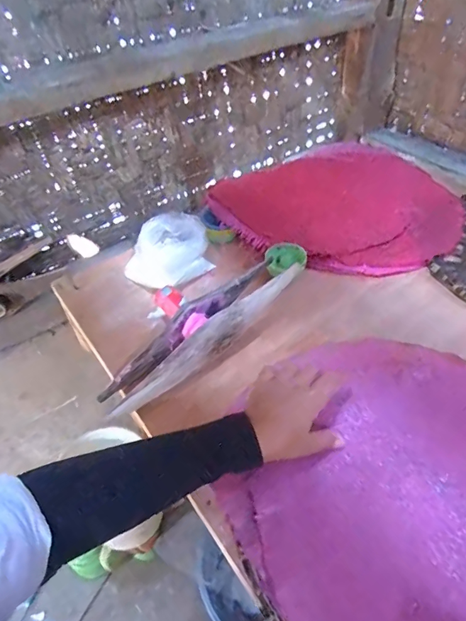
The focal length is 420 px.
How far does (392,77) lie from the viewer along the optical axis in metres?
1.03

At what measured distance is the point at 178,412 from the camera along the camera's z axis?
52.3 cm

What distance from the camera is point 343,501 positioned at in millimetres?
421

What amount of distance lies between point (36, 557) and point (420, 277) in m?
0.59

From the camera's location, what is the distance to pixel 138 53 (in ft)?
2.56

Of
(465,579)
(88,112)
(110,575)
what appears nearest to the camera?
(465,579)

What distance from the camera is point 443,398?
19.10 inches

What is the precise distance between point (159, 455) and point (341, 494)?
18.8 cm

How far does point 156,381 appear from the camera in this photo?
50.4cm

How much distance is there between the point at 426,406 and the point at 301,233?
328 millimetres

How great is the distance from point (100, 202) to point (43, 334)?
12.15 inches

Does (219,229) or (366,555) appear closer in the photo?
(366,555)

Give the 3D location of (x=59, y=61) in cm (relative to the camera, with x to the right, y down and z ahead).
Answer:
(-30.5, -43.8, 73.5)

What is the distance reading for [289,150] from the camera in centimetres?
109.9

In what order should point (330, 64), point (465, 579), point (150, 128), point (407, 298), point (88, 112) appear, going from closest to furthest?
1. point (465, 579)
2. point (407, 298)
3. point (88, 112)
4. point (150, 128)
5. point (330, 64)

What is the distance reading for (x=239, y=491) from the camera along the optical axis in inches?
16.53

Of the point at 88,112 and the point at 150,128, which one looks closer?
the point at 88,112

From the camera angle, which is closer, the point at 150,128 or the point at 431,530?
the point at 431,530

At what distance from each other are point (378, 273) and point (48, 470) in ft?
1.70

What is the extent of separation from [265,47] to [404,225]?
476 mm

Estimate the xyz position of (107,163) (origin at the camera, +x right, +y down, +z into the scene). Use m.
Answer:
(-0.262, -0.305, 0.871)

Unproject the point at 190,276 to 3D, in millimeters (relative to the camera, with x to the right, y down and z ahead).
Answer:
(-68, -54, 661)

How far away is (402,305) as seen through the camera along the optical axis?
61.1cm
